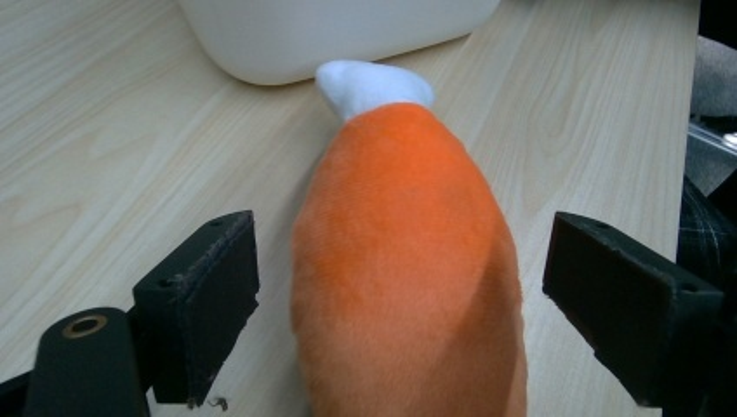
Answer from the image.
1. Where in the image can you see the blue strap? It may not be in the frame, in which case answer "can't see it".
can't see it
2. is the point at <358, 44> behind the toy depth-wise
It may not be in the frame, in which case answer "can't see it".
yes
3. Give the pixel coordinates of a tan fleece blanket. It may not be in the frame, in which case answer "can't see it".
can't see it
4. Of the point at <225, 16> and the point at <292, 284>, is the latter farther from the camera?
no
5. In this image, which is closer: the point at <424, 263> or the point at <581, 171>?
the point at <424, 263>
